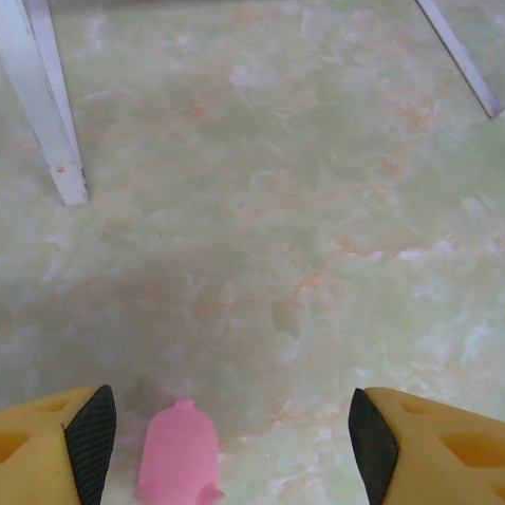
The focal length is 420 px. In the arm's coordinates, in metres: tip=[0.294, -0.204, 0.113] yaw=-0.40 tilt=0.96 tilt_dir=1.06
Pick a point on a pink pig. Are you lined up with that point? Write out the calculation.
Pink pig: at (181, 465)
Where the gripper would land, going straight down: (202, 409)
Gap right in the image: about -0.007 m
Gap up in the image: about -0.020 m
Image right, in the arm's axes = (cos(yaw), sin(yaw)) = (cos(-0.40), sin(-0.40)) = (0.921, -0.389)
Image up, in the arm's axes = (-sin(yaw), cos(yaw)) = (0.389, 0.921)
Move = gap right * image right + gap up * image up = -0.007 * (0.921, -0.389) + (-0.020) * (0.389, 0.921) = (-0.014, -0.016) m
Target = tip + move = (0.294, -0.204) + (-0.014, -0.016) = (0.280, -0.220) m
Distance to move = sqrt((-0.014)^2 + (-0.016)^2) = 0.021 m
Lined up (within 0.02 m)? 0.021 >= 0.02, so no
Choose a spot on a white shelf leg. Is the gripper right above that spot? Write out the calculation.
White shelf leg: at (25, 45)
Where the gripper would land, going straight down: (202, 409)
Gap right in the image: about -0.066 m
Gap up in the image: about 0.096 m
Image right, in the arm's axes = (cos(yaw), sin(yaw)) = (cos(-0.40), sin(-0.40)) = (0.921, -0.389)
Image up, in the arm's axes = (-sin(yaw), cos(yaw)) = (0.389, 0.921)
Move = gap right * image right + gap up * image up = -0.066 * (0.921, -0.389) + 0.096 * (0.389, 0.921) = (-0.023, 0.114) m
Target = tip + move = (0.294, -0.204) + (-0.023, 0.114) = (0.271, -0.090) m
Distance to move = sqrt((-0.023)^2 + 0.114^2) = 0.116 m
Lined up (within 0.02 m)? 0.116 >= 0.02, so no
